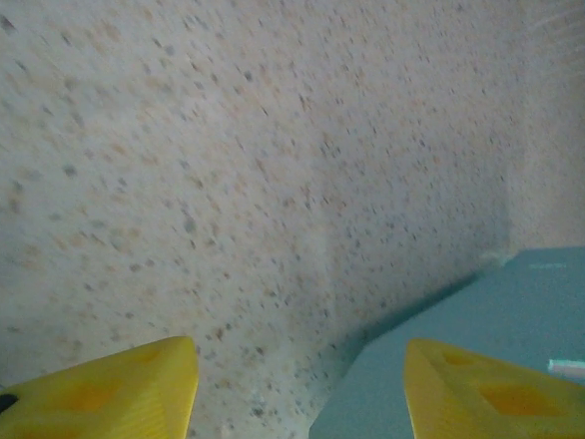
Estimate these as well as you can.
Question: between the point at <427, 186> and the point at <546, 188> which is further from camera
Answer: Farther: the point at <546, 188>

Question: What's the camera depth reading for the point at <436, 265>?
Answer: The point at <436, 265> sits about 23.0 cm away.

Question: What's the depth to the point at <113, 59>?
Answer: I'd estimate 11.8 cm.

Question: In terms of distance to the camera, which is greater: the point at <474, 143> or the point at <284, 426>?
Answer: the point at <474, 143>

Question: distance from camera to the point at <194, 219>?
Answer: About 13.2 cm.

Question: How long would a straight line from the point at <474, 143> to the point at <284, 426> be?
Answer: Just about 22.5 cm.

